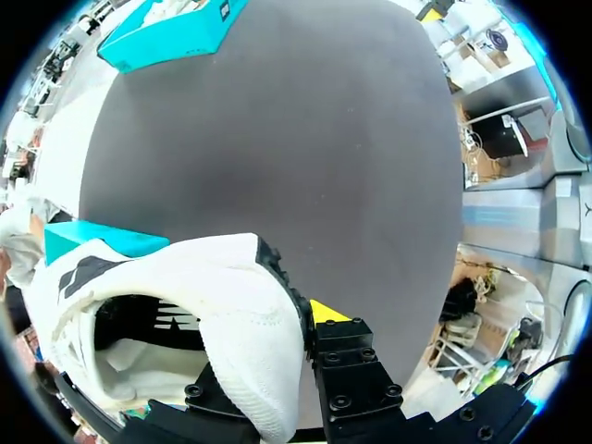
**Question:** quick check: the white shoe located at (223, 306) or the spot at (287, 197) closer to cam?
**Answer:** white shoe located at (223, 306)

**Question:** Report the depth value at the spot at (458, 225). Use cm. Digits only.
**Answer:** 36.4

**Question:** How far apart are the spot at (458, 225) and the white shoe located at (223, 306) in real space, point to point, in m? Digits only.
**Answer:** 0.532

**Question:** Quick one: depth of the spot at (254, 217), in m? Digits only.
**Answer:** 0.313

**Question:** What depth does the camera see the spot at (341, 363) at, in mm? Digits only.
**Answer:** 61

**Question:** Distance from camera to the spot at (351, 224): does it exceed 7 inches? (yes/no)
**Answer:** Yes.

